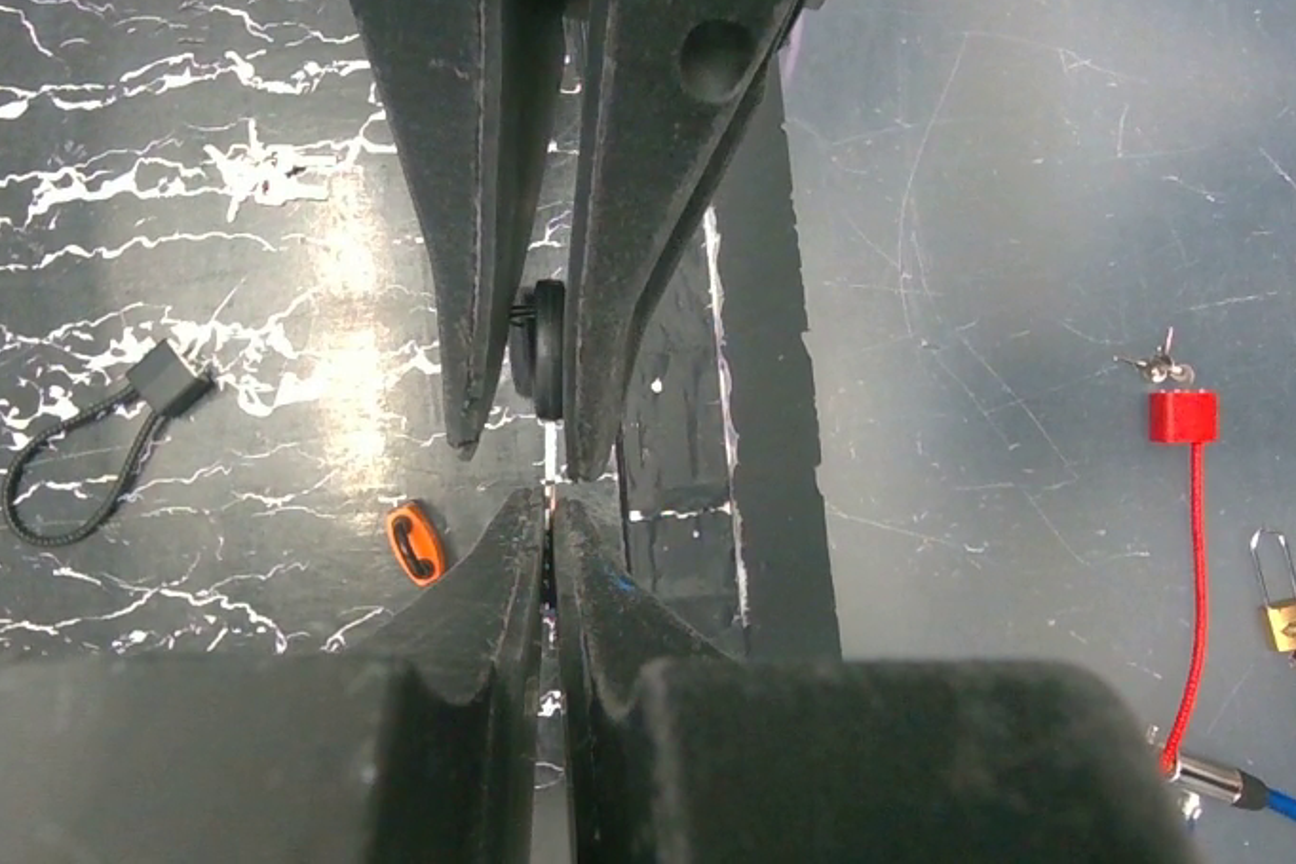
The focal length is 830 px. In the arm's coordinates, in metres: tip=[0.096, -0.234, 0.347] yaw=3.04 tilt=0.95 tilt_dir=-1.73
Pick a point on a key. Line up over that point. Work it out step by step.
Key: pixel (540, 356)
Going straight down, the gripper lands at: (508, 487)
Error right in the image: about -0.003 m
Error up in the image: about 0.026 m
Image right, in the arm's axes = (cos(yaw), sin(yaw)) = (cos(3.04), sin(3.04)) = (-0.995, 0.101)
Image up, in the arm's axes = (-sin(yaw), cos(yaw)) = (-0.101, -0.995)
Move = error right * image right + error up * image up = -0.003 * (-0.995, 0.101) + 0.026 * (-0.101, -0.995) = (0.000, -0.026) m
New position = tip + move = (0.096, -0.234) + (0.000, -0.026) = (0.096, -0.260) m
Distance to move = sqrt(0.000^2 + (-0.026)^2) = 0.026 m
Lined up before moving (within 0.02 m)? 0.026 >= 0.02, so no
